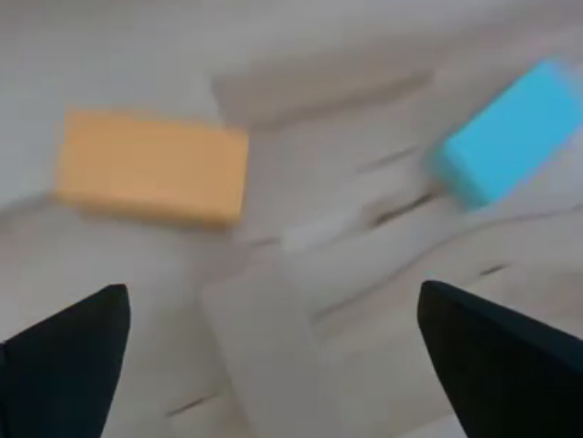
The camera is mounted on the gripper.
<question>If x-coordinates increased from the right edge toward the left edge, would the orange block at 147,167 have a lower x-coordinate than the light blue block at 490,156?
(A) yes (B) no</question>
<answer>(B)</answer>
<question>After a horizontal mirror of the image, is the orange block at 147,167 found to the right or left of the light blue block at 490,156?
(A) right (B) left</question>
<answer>(A)</answer>
